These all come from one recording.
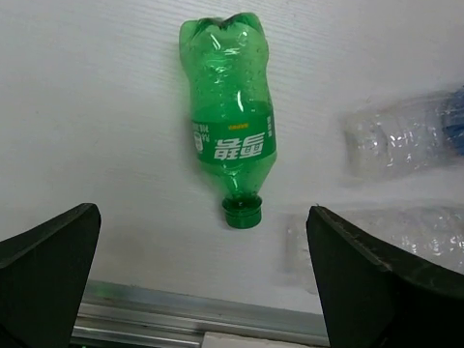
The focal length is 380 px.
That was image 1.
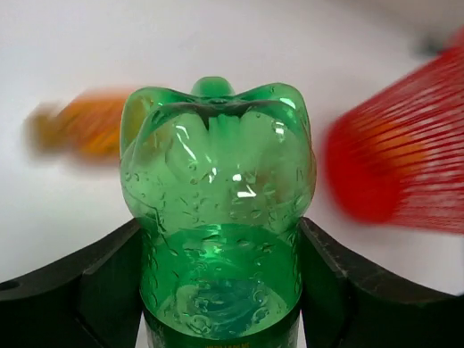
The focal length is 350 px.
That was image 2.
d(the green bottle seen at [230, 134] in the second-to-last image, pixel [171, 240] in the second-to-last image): 11.7 centimeters
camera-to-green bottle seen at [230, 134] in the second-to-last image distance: 25.6 centimeters
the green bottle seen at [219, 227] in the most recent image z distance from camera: 10.7 centimeters
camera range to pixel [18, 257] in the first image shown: 8.9 centimeters
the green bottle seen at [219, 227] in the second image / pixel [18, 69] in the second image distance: 31.0 centimeters
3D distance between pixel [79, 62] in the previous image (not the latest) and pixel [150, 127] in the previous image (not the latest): 7.3 centimeters
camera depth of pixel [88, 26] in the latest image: 35.7 centimeters
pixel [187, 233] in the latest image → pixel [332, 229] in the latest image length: 39.9 centimeters
